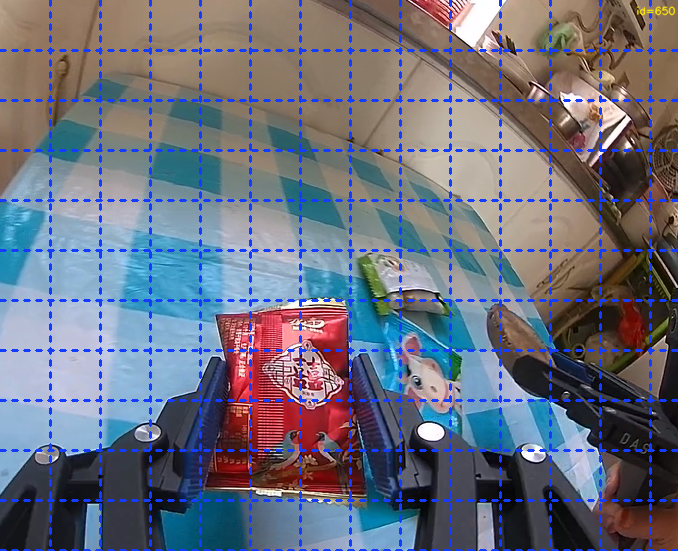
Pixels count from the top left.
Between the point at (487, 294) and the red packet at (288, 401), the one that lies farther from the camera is the point at (487, 294).
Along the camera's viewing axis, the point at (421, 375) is 212mm out.
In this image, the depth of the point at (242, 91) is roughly 383mm.
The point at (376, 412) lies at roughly 88mm from the camera.
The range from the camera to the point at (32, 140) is 319mm.
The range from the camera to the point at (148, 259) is 173mm.
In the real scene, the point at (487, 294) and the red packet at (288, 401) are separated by 343mm, point to point.
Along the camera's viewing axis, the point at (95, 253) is 155mm out.
